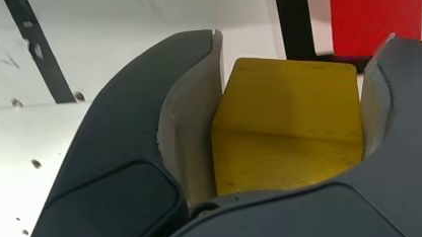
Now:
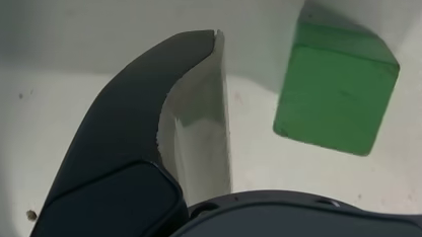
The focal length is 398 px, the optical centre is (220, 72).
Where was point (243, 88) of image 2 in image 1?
out of view
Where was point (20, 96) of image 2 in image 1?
out of view
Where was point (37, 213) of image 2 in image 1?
out of view
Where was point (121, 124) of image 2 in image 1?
on the gripper
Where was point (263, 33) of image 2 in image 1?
out of view
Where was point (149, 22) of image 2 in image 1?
out of view
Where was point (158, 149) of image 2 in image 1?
on the gripper
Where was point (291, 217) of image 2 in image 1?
on the gripper
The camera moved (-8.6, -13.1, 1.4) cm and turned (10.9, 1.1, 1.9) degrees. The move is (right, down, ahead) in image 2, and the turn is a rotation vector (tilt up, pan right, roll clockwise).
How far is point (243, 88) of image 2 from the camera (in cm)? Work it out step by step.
Same point in image 1: out of view, so can't triangulate
Estimated depth: about 20.4 cm
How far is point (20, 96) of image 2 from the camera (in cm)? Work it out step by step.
Same point in image 1: out of view, so can't triangulate
Estimated depth: about 23.5 cm
